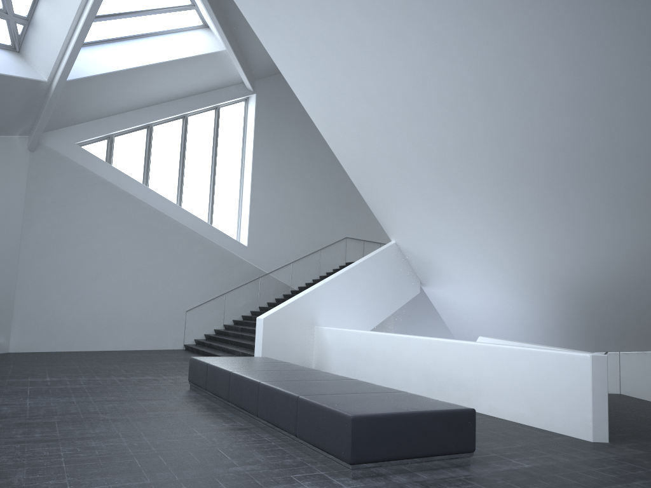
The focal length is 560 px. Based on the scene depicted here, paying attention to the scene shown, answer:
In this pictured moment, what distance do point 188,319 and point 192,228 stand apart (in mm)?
3084

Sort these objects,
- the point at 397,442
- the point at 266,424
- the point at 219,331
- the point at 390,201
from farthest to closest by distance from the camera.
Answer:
the point at 219,331, the point at 390,201, the point at 266,424, the point at 397,442

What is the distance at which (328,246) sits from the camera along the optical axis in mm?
23687

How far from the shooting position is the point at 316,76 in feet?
41.7

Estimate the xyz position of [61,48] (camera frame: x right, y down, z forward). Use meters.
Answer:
(-6.39, -4.74, 13.68)

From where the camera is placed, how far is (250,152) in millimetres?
21301

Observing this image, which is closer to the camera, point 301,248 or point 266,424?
point 266,424

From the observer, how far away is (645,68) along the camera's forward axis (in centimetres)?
639

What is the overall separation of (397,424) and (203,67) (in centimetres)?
1583

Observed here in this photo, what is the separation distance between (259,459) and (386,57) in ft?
23.8

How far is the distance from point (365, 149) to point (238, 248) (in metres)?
8.27

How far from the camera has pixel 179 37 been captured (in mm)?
17689

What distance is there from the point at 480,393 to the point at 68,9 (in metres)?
12.2

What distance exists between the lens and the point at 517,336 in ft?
52.6

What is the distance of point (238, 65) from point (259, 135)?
309cm

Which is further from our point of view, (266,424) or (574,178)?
(574,178)

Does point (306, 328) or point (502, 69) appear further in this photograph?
point (306, 328)

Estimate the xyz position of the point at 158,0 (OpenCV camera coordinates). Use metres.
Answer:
(-4.77, -6.97, 16.11)

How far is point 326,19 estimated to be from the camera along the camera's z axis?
10.6 meters

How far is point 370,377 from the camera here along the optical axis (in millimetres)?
11772

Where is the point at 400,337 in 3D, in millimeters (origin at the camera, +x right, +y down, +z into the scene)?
(1455, 1814, 10983)

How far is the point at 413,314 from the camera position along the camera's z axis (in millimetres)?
25033

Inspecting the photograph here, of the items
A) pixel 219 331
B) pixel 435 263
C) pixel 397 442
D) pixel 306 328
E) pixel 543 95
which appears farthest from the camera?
pixel 219 331
